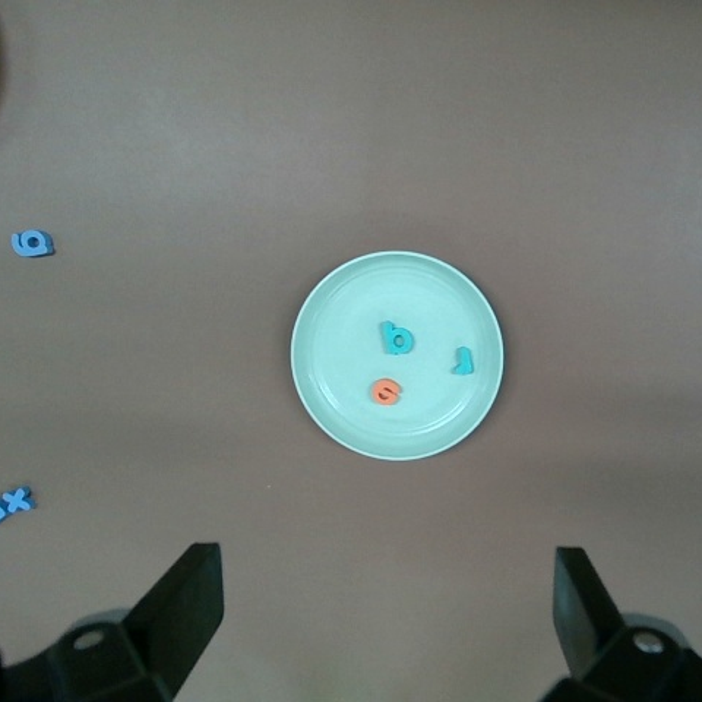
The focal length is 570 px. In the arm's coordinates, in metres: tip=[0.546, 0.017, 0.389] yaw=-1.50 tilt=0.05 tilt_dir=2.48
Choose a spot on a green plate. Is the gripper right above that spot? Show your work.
Green plate: pixel (337, 313)
Where the gripper would land: (430, 352)
Offset right in the image ≈ -0.087 m
Offset up in the image ≈ 0.039 m
Image right, in the arm's axes = (cos(yaw), sin(yaw)) = (cos(-1.50), sin(-1.50)) = (0.071, -0.997)
Image up, in the arm's axes = (-sin(yaw), cos(yaw)) = (0.997, 0.071)
Move = offset right × image right + offset up × image up = -0.087 × (0.071, -0.997) + 0.039 × (0.997, 0.071) = (0.033, 0.090) m
New position = tip + move = (0.546, 0.017) + (0.033, 0.090) = (0.579, 0.107) m
Length of the move = √(0.033² + 0.090²) = 0.096 m
Lined up (within 0.02 m)? 0.096 ≥ 0.02, so no
